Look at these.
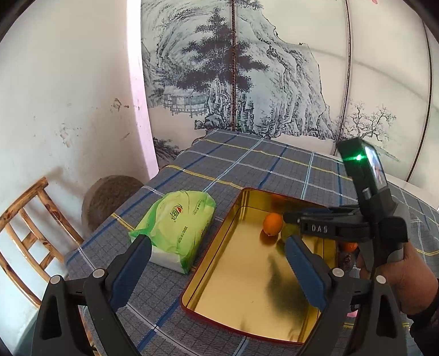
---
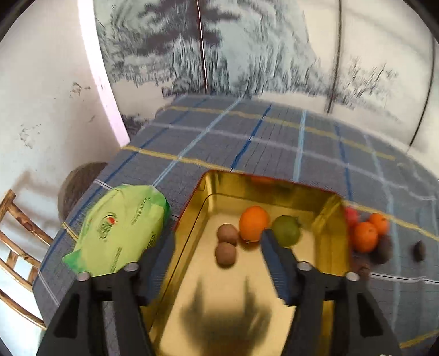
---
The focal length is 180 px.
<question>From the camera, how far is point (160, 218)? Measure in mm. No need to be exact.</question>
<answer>About 185 millimetres.</answer>
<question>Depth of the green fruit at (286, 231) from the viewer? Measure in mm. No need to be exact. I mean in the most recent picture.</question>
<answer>It's about 170 millimetres away.</answer>
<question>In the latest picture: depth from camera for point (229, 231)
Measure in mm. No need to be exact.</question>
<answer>It's 184 millimetres away.</answer>
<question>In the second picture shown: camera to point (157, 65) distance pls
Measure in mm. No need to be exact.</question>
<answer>It's 577 millimetres away.</answer>
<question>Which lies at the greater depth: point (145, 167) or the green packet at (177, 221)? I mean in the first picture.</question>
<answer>The more distant is point (145, 167).</answer>
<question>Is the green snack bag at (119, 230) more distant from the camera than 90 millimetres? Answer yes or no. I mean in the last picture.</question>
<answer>Yes.</answer>
